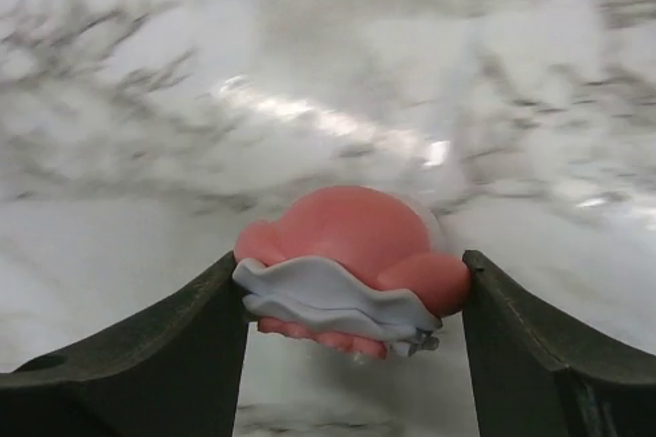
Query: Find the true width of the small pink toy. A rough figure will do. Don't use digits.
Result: four centimetres
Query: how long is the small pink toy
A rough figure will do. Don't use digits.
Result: six centimetres
